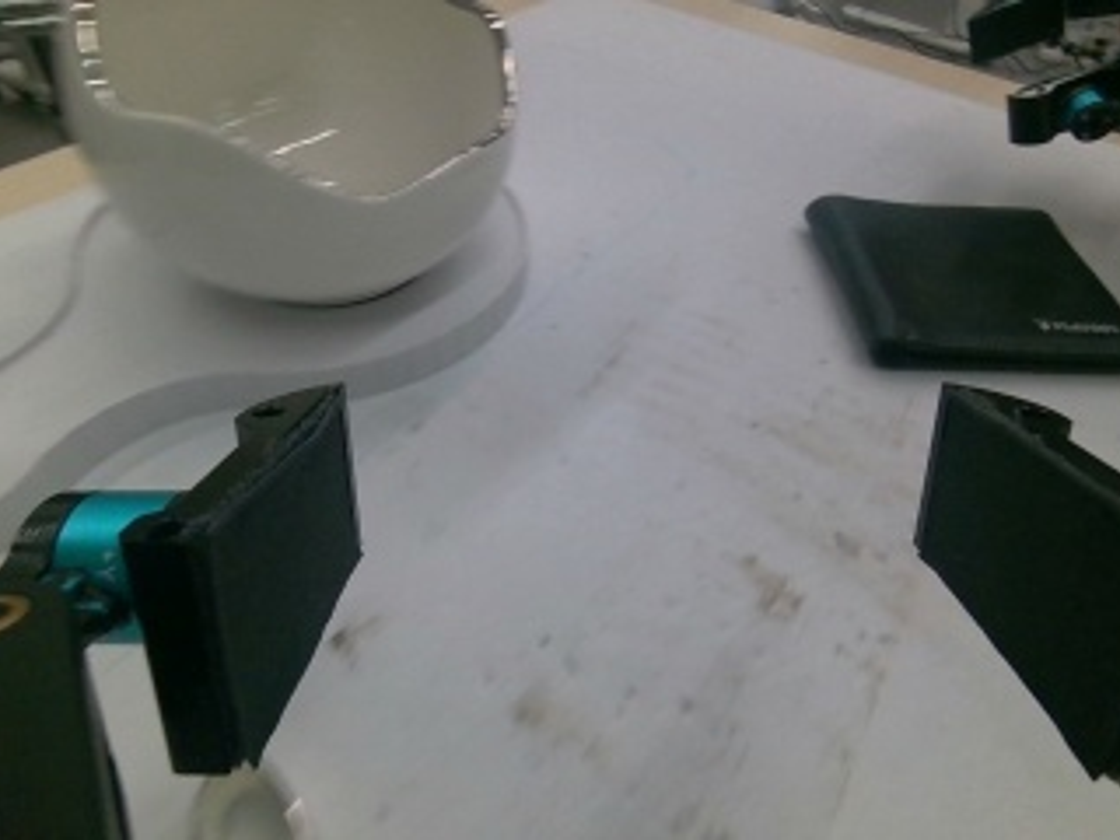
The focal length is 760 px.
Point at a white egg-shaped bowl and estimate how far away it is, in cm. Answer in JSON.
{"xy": [288, 124], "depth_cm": 28.5}
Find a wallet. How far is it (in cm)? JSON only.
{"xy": [974, 292], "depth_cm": 29.8}
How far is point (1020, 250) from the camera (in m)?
0.321
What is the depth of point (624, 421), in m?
0.254
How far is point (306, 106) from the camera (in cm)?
28.7
